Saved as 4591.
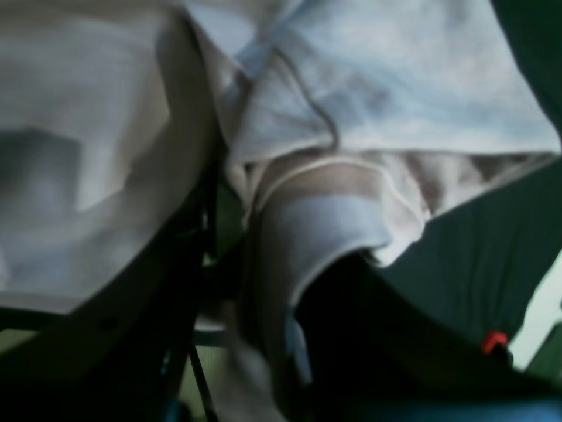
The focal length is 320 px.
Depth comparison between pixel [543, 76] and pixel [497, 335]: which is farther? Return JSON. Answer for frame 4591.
{"answer": "pixel [497, 335]"}
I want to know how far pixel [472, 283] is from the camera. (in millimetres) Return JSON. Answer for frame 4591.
{"answer_mm": 362}
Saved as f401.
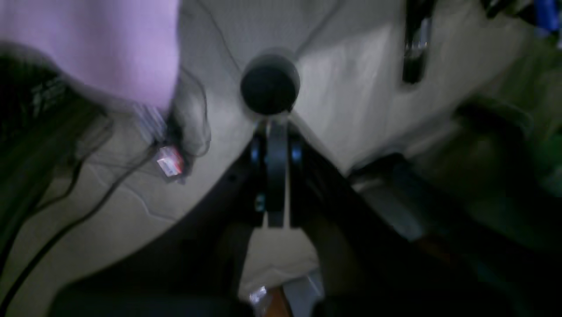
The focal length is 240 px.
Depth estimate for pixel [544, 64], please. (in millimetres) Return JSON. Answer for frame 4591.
{"answer_mm": 281}
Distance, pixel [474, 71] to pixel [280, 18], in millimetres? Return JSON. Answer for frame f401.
{"answer_mm": 466}
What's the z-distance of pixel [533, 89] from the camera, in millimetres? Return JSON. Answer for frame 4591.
{"answer_mm": 286}
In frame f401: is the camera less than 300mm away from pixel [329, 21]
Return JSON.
{"answer": false}
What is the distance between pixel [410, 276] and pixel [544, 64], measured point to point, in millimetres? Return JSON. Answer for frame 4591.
{"answer_mm": 204}
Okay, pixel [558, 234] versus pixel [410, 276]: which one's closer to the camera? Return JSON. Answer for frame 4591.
{"answer": "pixel [410, 276]"}
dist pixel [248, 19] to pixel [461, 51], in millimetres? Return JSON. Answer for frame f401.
{"answer_mm": 467}
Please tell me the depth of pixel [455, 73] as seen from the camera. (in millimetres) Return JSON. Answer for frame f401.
{"answer_mm": 558}
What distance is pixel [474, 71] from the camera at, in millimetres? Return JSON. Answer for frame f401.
{"answer_mm": 556}
